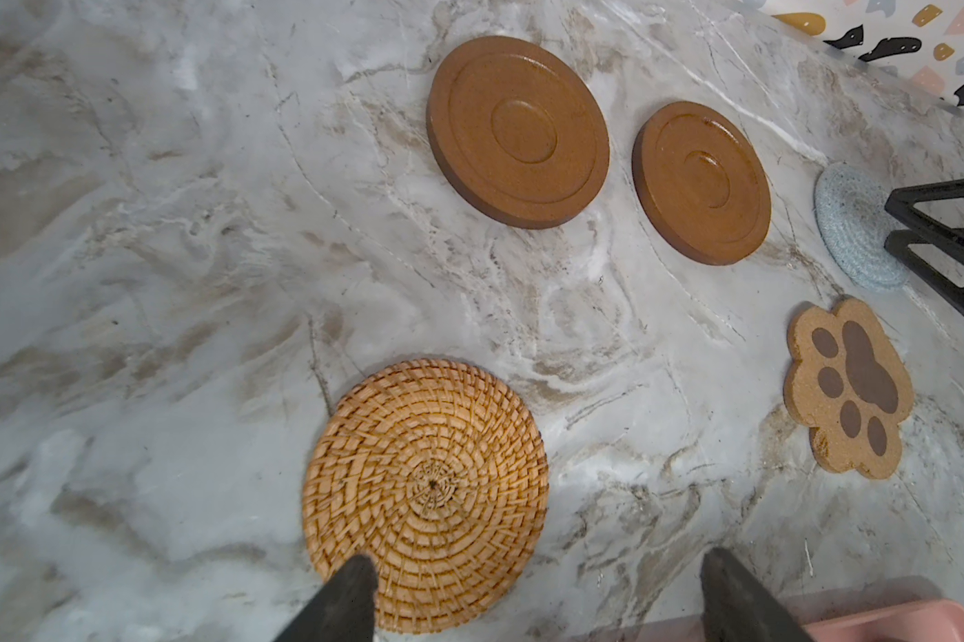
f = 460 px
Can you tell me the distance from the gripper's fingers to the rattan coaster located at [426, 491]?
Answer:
11.9 cm
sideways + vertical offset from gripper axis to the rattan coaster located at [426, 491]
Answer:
4.8 cm left / 6.8 cm down
